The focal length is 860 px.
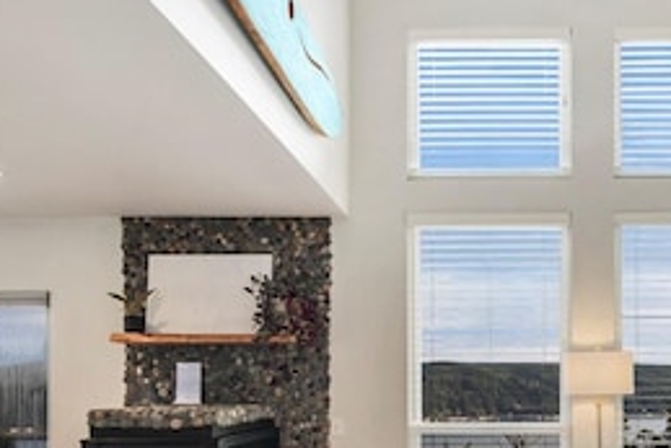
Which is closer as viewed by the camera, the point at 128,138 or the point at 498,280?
the point at 128,138

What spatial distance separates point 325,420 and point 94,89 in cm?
276

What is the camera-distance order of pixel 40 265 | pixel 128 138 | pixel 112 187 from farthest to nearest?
1. pixel 40 265
2. pixel 112 187
3. pixel 128 138

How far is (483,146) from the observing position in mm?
5415

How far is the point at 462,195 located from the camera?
5.36m

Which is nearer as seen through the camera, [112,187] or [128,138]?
[128,138]

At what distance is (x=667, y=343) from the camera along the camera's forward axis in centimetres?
498

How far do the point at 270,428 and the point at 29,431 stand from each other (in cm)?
157

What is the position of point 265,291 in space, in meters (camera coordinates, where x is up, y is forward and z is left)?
(-0.42, 5.32, 0.40)

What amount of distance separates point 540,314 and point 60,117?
2940 mm

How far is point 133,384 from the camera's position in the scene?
216 inches

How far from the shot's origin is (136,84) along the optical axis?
3.05 metres

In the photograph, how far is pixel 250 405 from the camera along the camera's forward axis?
17.1 feet

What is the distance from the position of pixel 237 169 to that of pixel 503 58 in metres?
2.11

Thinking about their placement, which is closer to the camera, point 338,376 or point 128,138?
point 128,138

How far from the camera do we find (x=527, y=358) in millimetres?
5159

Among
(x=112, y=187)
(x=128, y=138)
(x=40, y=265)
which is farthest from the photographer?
(x=40, y=265)

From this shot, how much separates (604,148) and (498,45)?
938mm

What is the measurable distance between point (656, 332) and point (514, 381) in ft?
3.08

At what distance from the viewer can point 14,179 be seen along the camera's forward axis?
15.7 ft

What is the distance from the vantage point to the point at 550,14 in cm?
540

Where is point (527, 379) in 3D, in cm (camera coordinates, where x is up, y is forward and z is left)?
(-96, 513, -118)

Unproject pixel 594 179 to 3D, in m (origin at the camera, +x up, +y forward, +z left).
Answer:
(0.28, 5.21, -1.61)
